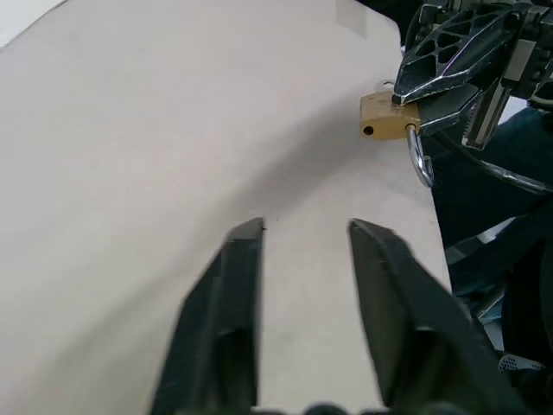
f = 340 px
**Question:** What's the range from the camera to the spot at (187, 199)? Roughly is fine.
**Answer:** 0.22 metres

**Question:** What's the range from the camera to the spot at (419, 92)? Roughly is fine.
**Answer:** 0.13 metres

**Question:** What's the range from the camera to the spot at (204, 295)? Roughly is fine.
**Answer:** 0.07 metres

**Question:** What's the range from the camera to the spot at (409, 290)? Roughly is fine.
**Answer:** 0.07 metres

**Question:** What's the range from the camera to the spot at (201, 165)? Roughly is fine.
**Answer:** 0.24 metres

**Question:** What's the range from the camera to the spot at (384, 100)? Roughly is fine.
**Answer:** 0.14 metres

